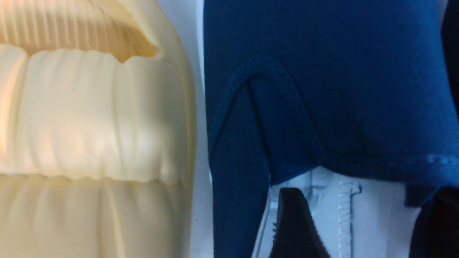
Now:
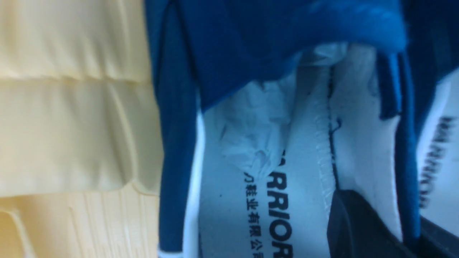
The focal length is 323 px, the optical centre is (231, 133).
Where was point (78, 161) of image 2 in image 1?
out of view
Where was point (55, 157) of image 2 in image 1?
out of view
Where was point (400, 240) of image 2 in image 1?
on the gripper
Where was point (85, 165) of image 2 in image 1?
out of view
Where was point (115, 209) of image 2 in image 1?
out of view
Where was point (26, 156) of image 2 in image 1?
out of view
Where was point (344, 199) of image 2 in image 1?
on the gripper
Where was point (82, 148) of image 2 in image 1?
out of view
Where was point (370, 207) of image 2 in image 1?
on the gripper
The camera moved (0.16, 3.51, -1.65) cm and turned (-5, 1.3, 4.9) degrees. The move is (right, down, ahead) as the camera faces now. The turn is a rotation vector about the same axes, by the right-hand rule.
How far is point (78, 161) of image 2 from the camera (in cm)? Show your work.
In image 1: out of view, so can't triangulate
Estimated depth: about 12.2 cm
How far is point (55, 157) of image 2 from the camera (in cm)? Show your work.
In image 1: out of view, so can't triangulate
Estimated depth: about 12.0 cm
